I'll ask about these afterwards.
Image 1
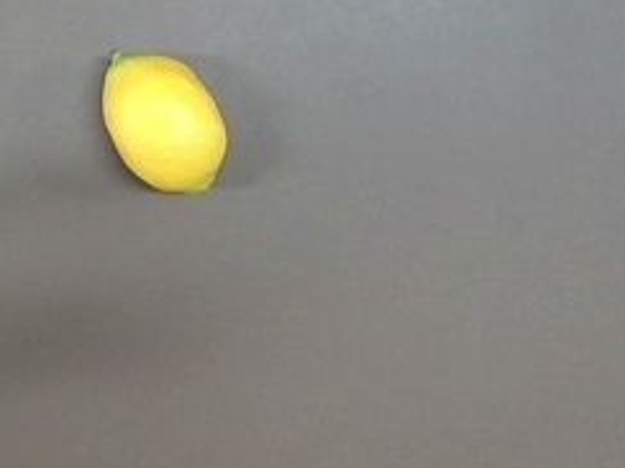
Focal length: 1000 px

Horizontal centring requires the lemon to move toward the right.
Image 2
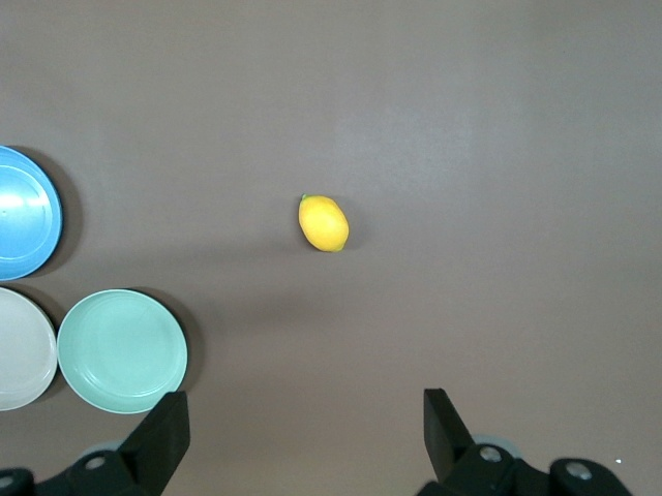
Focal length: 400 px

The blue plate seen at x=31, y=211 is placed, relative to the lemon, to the left in this shot.
